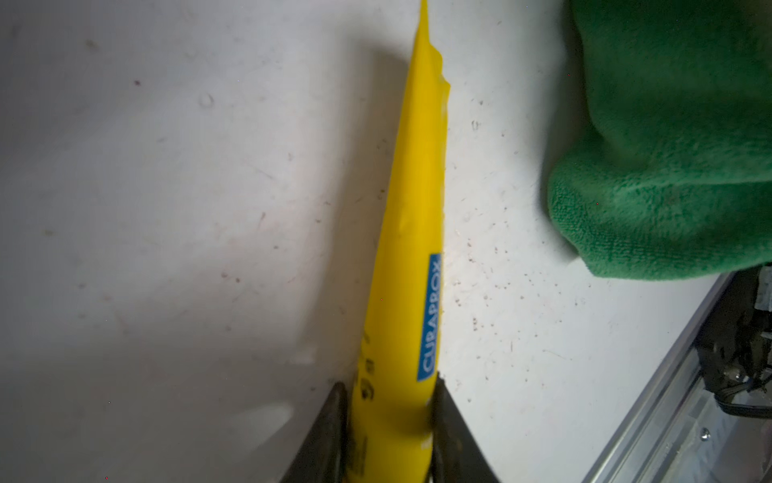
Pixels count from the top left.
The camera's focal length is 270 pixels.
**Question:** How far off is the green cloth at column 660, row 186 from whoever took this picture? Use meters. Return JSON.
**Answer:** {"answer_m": 0.097}

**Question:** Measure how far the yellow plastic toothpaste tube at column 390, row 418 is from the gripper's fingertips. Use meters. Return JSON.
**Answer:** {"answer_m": 0.021}

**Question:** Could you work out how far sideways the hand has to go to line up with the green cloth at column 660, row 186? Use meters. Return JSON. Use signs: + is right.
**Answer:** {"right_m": 0.100}

